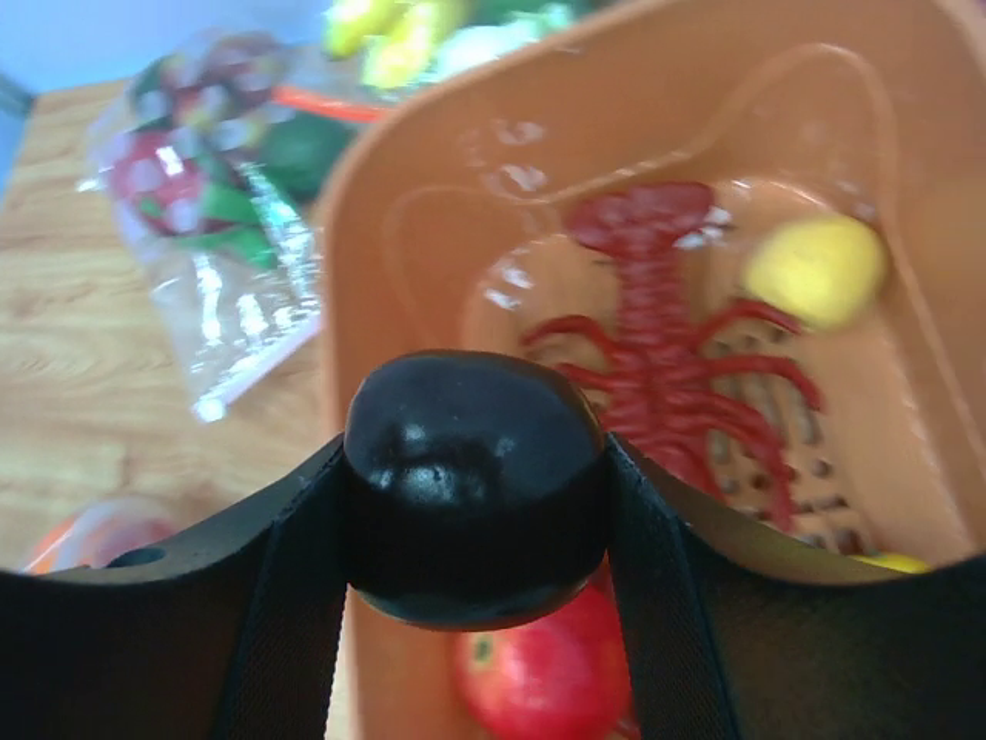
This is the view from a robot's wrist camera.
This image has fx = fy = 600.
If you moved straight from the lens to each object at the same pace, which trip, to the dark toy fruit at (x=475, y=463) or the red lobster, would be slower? The red lobster
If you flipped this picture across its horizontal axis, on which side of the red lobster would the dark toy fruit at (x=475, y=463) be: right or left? Left
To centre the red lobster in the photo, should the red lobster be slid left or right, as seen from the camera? Left
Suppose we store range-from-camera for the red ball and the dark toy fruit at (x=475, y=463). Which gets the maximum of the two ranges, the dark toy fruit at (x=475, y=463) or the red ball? The red ball
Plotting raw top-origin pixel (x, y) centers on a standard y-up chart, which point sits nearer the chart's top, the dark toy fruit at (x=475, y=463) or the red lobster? The dark toy fruit
